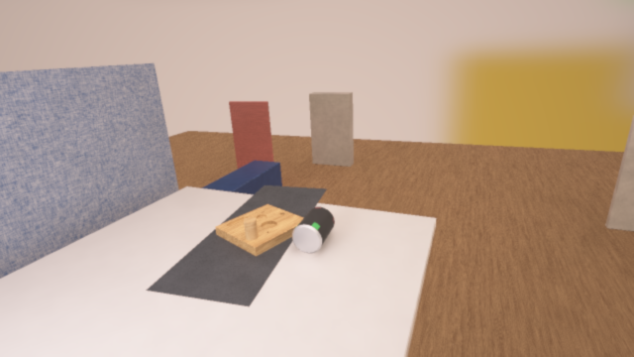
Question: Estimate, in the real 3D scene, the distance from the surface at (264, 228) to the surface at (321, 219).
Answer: 16.1 cm

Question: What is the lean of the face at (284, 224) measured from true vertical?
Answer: 89°

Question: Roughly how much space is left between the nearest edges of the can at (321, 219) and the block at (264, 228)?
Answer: 1.3 cm

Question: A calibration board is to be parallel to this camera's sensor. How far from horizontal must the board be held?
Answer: 70°

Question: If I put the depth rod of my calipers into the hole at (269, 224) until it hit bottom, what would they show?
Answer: 0.9 cm

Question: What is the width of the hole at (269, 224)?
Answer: 4.3 cm

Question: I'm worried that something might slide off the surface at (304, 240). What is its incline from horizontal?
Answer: 90°

